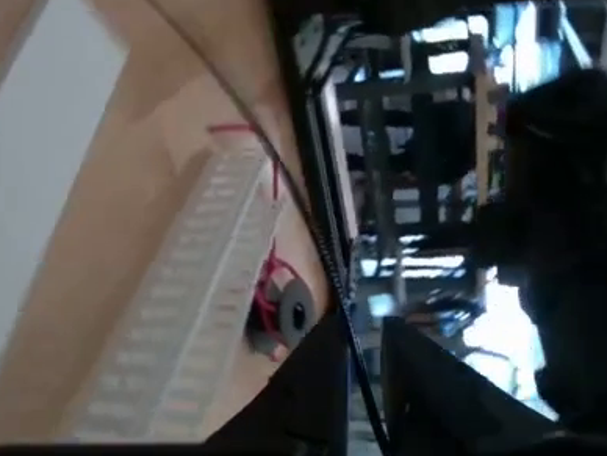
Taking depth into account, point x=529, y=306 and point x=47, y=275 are 20.9 centimeters apart.
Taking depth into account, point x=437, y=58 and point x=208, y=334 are 195.6 centimeters apart.
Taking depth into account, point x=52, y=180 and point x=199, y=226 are 10.6 centimeters apart.
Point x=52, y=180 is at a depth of 23.3 centimeters.
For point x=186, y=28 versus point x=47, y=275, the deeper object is point x=186, y=28.
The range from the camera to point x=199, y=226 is 32.5 centimeters.
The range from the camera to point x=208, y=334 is 32.4 centimeters.
